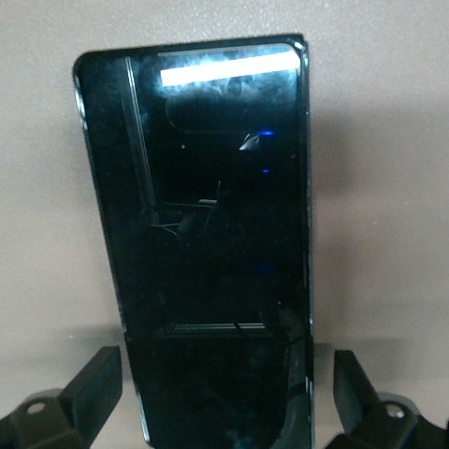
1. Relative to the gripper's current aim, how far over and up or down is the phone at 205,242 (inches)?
left by 0.2 and up by 2.3
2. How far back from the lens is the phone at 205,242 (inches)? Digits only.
4.8
